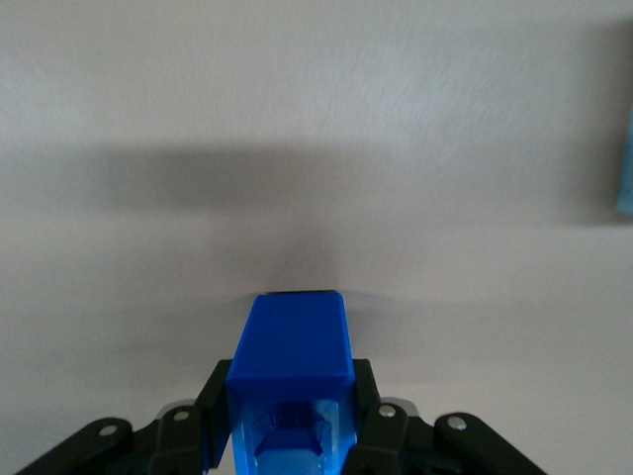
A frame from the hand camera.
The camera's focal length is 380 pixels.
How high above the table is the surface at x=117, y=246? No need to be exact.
Approximately 0 millimeters
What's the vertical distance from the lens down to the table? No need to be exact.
Approximately 183 millimeters
